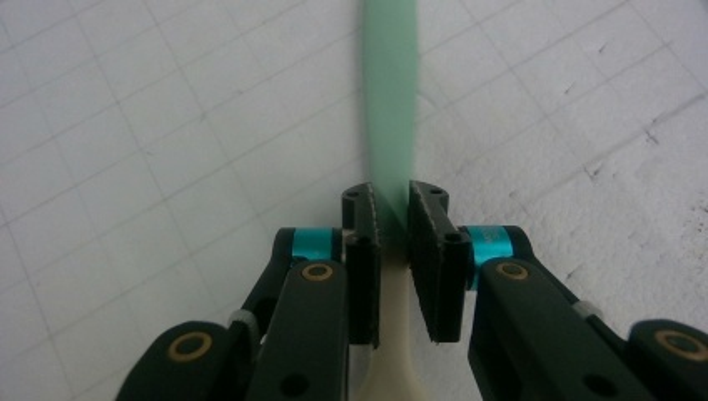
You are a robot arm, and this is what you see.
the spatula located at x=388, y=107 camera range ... 11.5 cm
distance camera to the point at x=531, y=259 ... 7.2 cm
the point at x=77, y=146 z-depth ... 11.9 cm
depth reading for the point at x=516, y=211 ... 11.0 cm
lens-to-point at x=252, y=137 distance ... 11.8 cm
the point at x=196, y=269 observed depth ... 11.1 cm
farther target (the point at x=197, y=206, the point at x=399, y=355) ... The point at x=197, y=206
